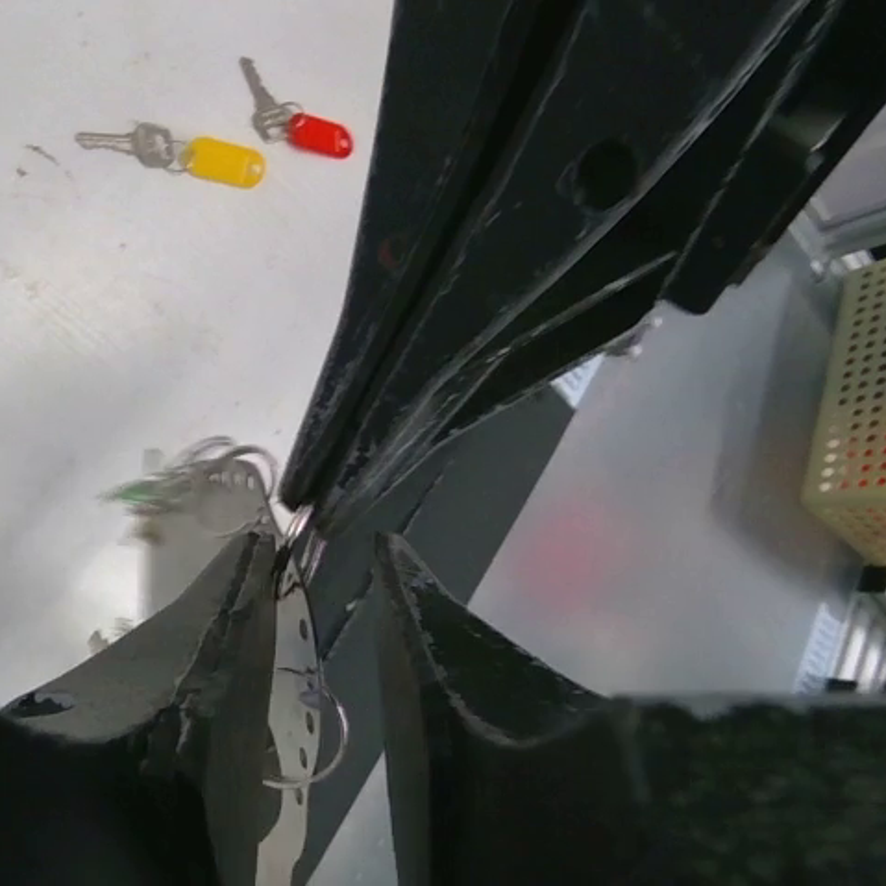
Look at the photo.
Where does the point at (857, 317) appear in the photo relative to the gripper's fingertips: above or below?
above
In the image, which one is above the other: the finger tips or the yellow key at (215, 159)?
the yellow key at (215, 159)
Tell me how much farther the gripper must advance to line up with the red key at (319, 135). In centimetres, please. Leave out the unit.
37.0
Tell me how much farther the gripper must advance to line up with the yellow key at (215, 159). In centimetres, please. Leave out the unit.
32.7
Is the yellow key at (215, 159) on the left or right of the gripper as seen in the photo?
left
